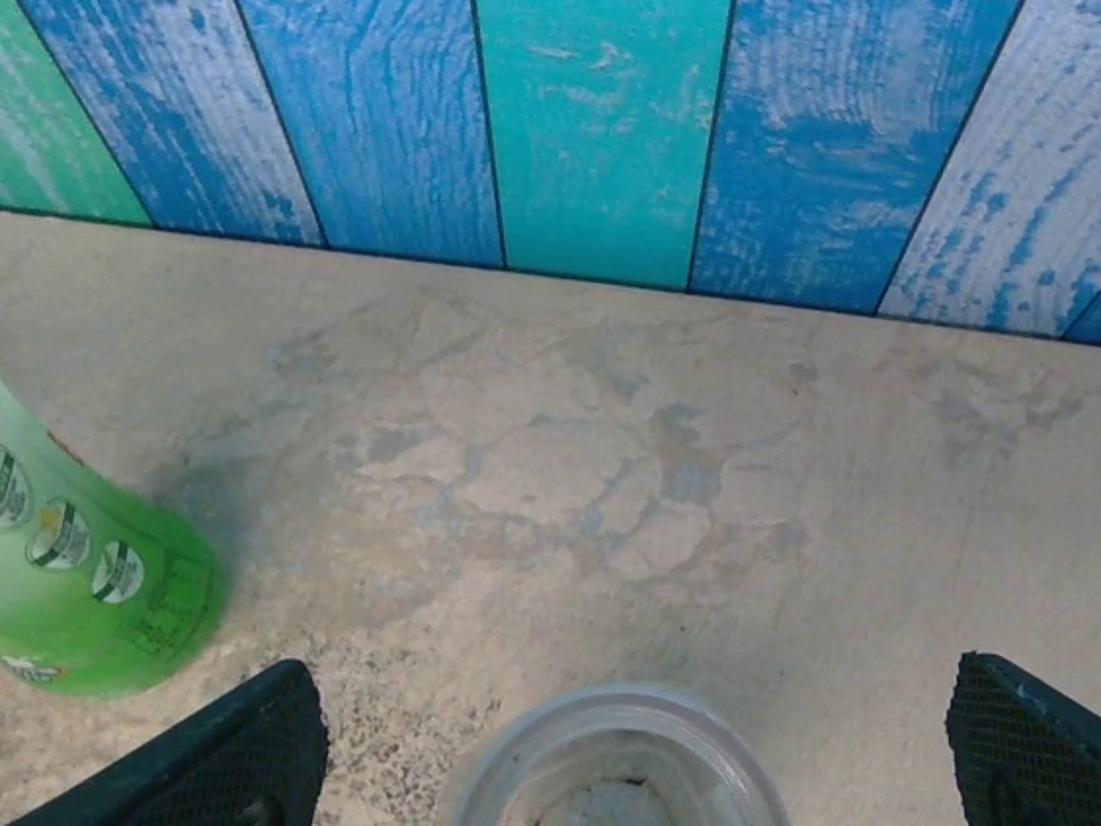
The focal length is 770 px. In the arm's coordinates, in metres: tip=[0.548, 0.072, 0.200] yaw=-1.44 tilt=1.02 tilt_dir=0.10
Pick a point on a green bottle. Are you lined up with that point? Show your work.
Green bottle: pixel (110, 582)
Spot straight below the gripper: (611, 820)
Gap right in the picture ≈ -0.152 m
Gap up in the picture ≈ 0.058 m
Picture right, in the arm's axes = (cos(yaw), sin(yaw)) = (cos(-1.44), sin(-1.44)) = (0.130, -0.991)
Picture up, in the arm's axes = (-sin(yaw), cos(yaw)) = (0.991, 0.130)
Move = gap right * picture right + gap up * picture up = -0.152 * (0.130, -0.991) + 0.058 * (0.991, 0.130) = (0.038, 0.158) m
New position = tip + move = (0.548, 0.072) + (0.038, 0.158) = (0.586, 0.230) m
Distance to move = sqrt(0.038^2 + 0.158^2) = 0.163 m
Lined up (within 0.02 m)? 0.163 >= 0.02, so no
